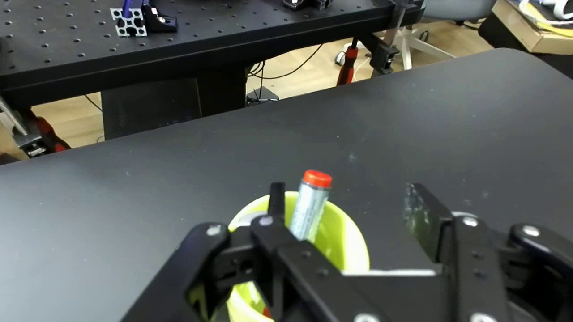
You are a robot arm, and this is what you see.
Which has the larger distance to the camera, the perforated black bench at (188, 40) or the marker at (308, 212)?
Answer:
perforated black bench
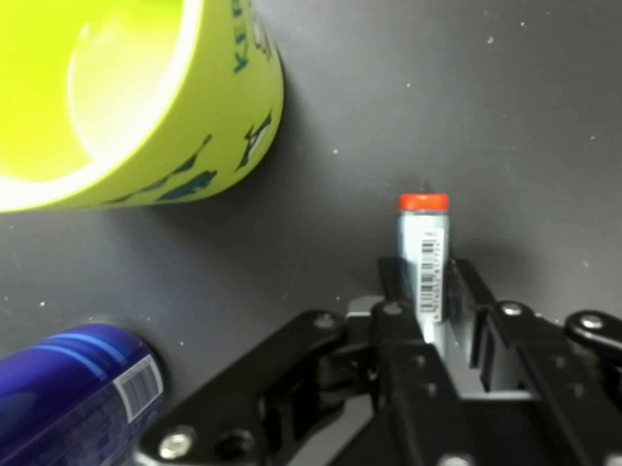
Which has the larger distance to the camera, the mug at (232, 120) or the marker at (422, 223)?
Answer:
marker
